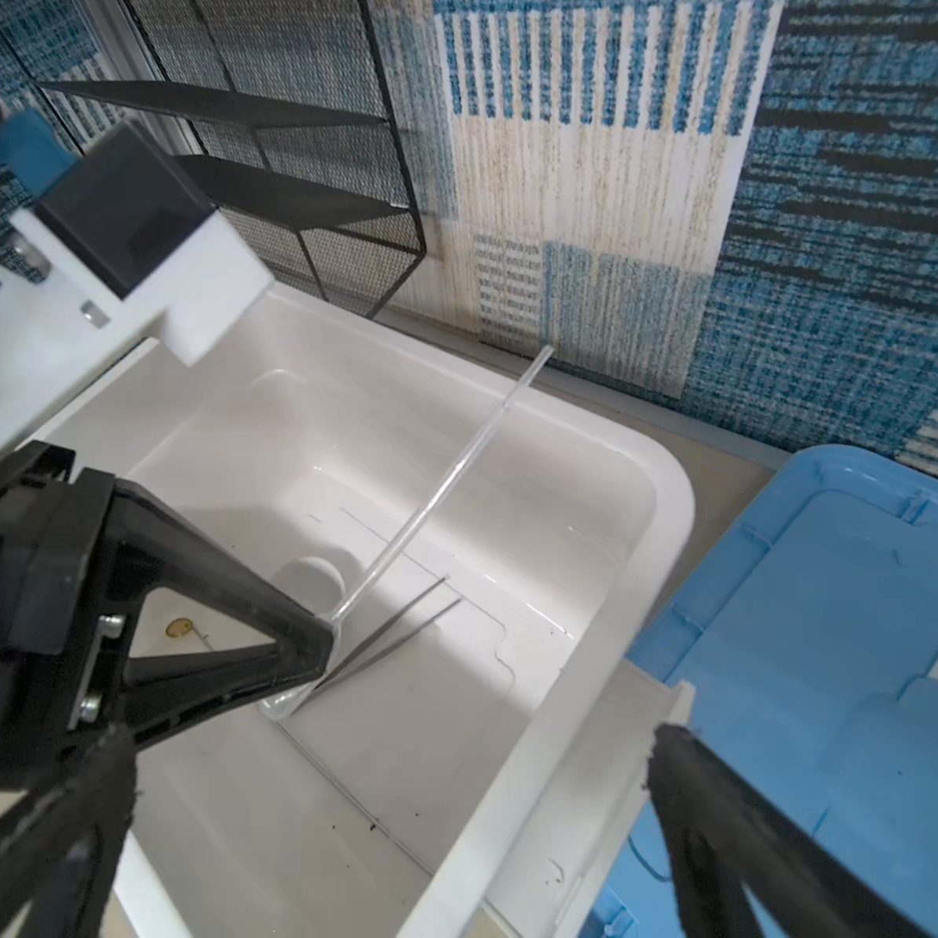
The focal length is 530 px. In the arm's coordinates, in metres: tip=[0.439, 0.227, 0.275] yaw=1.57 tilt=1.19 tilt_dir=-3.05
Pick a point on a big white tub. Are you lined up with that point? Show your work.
Big white tub: at (336, 822)
Spot straight below the gripper: (453, 837)
Gap right in the image ≈ -0.091 m
Gap up in the image ≈ 0.029 m
Image right, in the arm's axes = (cos(yaw), sin(yaw)) = (cos(1.57), sin(1.57)) = (0.001, 1.000)
Image up, in the arm's axes = (-sin(yaw), cos(yaw)) = (-1.000, 0.001)
Move = gap right * image right + gap up * image up = -0.091 * (0.001, 1.000) + 0.029 * (-1.000, 0.001) = (-0.029, -0.091) m
Goal = tip + move = (0.439, 0.227) + (-0.029, -0.091) = (0.410, 0.136) m
Distance to move = sqrt((-0.029)^2 + (-0.091)^2) = 0.096 m
Lined up (within 0.02 m)? 0.096 >= 0.02, so no
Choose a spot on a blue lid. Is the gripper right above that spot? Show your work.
Blue lid: at (873, 581)
Spot straight below the gripper: (453, 837)
Gap right in the image ≈ 0.245 m
Gap up in the image ≈ 0.130 m
Image right, in the arm's axes = (cos(yaw), sin(yaw)) = (cos(1.57), sin(1.57)) = (0.001, 1.000)
Image up, in the arm's axes = (-sin(yaw), cos(yaw)) = (-1.000, 0.001)
Move = gap right * image right + gap up * image up = 0.245 * (0.001, 1.000) + 0.130 * (-1.000, 0.001) = (-0.130, 0.245) m
Goal = tip + move = (0.439, 0.227) + (-0.130, 0.245) = (0.309, 0.472) m
Distance to move = sqrt((-0.130)^2 + 0.245^2) = 0.277 m
Lined up (within 0.02 m)? 0.277 >= 0.02, so no
